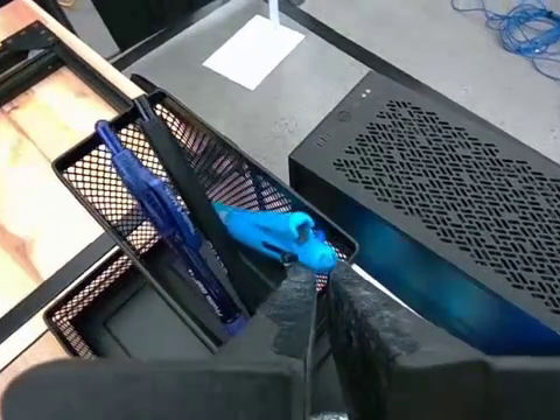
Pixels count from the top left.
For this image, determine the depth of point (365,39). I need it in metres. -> 1.51 m
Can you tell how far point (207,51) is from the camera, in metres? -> 1.55 m
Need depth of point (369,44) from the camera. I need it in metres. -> 1.49 m
